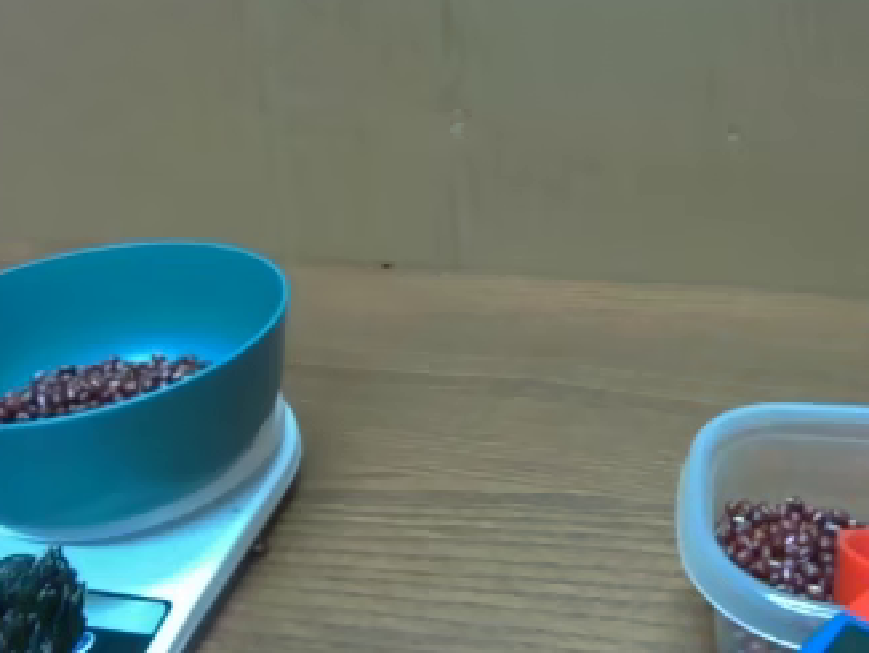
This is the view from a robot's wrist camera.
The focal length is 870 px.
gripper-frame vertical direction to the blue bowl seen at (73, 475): down
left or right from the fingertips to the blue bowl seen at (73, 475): left
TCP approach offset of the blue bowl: 7 in
